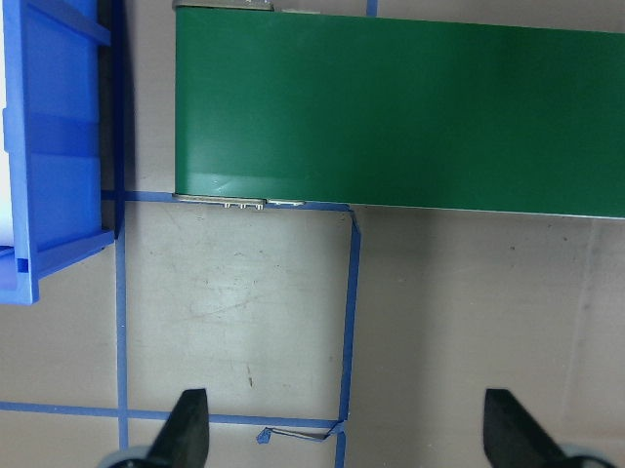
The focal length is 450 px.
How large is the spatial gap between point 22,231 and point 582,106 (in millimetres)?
441

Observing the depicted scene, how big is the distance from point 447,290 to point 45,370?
0.434 metres

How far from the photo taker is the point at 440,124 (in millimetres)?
374

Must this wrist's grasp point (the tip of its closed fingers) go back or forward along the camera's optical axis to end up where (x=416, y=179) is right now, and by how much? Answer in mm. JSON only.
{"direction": "forward", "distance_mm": 220}

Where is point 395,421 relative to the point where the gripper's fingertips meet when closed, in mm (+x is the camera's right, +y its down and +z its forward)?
(75, 144, 331)

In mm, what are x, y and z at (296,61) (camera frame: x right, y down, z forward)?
(-15, -141, 366)

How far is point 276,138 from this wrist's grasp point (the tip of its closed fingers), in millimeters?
260

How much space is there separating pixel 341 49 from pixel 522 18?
191 mm

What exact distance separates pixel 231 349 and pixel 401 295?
0.187 m

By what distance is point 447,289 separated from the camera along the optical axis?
18.36 inches

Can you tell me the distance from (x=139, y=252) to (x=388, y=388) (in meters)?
0.297

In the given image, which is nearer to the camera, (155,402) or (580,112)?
(580,112)

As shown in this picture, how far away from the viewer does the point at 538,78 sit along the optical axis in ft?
1.205

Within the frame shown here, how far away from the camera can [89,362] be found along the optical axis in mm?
480

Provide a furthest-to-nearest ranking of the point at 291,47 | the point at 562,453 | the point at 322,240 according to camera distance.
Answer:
the point at 322,240
the point at 291,47
the point at 562,453

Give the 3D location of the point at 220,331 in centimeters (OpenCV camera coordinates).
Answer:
(-9.9, 10.1, 47.4)

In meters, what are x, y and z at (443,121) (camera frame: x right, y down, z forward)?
(0.106, -0.095, 0.373)

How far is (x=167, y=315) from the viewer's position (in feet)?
1.547

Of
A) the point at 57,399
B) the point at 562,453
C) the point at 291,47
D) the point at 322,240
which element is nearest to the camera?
the point at 562,453

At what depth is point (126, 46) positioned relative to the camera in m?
0.427

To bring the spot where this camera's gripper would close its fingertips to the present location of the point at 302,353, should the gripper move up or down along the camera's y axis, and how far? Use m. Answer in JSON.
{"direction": "down", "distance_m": 0.067}

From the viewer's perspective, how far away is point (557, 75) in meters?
0.367

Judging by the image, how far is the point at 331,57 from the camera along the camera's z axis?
0.365 m

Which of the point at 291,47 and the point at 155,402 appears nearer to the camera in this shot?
the point at 291,47

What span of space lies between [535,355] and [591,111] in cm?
25.3

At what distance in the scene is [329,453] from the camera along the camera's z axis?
1.631 ft

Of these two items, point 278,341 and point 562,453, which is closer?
point 562,453
